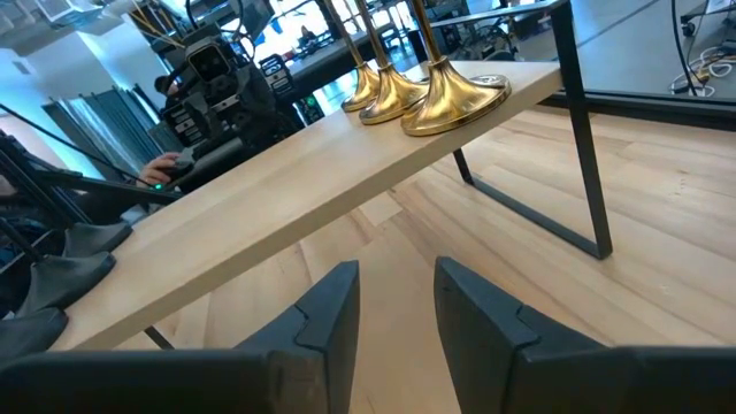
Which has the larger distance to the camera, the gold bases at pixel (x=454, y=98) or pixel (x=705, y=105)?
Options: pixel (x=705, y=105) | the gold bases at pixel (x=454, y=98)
pixel (x=705, y=105)
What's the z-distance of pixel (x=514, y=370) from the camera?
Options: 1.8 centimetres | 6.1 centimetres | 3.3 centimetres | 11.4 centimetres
6.1 centimetres
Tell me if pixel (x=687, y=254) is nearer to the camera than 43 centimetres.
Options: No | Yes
Yes
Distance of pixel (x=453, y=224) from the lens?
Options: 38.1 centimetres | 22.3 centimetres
38.1 centimetres
